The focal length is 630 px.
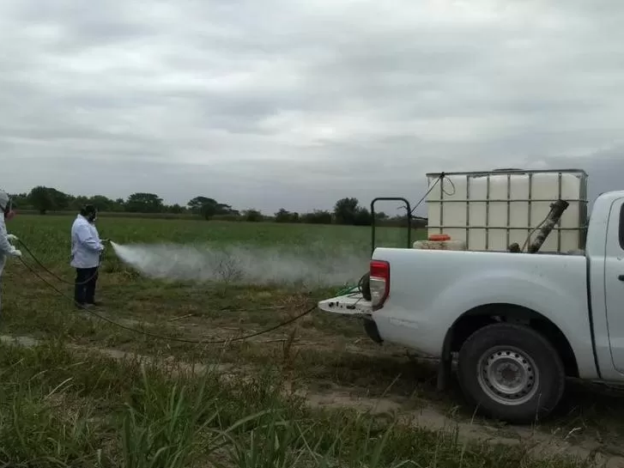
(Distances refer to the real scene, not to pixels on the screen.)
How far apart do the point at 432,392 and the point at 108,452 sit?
3566 millimetres

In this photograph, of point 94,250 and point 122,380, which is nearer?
point 122,380

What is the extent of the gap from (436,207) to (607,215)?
103 inches

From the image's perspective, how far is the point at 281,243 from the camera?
24.0 meters

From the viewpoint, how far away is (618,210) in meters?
5.03

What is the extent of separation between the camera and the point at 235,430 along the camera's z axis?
341 centimetres

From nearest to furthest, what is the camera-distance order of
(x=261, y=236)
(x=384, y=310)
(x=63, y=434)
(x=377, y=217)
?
1. (x=63, y=434)
2. (x=384, y=310)
3. (x=377, y=217)
4. (x=261, y=236)

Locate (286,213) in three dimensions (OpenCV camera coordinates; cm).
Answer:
(-213, -169, 5180)

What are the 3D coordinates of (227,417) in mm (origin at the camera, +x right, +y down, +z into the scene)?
(-527, 1139, 3894)

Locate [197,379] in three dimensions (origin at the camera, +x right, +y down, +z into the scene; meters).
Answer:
(-0.79, 1.00, 4.32)

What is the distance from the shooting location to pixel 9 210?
288 inches

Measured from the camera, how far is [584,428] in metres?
4.96

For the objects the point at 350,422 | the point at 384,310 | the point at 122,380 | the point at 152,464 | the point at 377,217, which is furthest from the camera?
the point at 377,217

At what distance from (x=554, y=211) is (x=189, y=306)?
6319 millimetres

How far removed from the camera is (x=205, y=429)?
11.0 feet

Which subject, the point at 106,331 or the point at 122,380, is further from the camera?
the point at 106,331

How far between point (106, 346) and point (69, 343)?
0.51 metres

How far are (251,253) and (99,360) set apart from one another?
11.2 meters

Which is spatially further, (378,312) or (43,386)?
(378,312)

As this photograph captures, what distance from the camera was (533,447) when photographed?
14.1 feet

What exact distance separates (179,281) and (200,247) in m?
4.56

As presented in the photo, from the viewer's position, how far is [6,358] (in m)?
4.98

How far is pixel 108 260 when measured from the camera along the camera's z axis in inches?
616
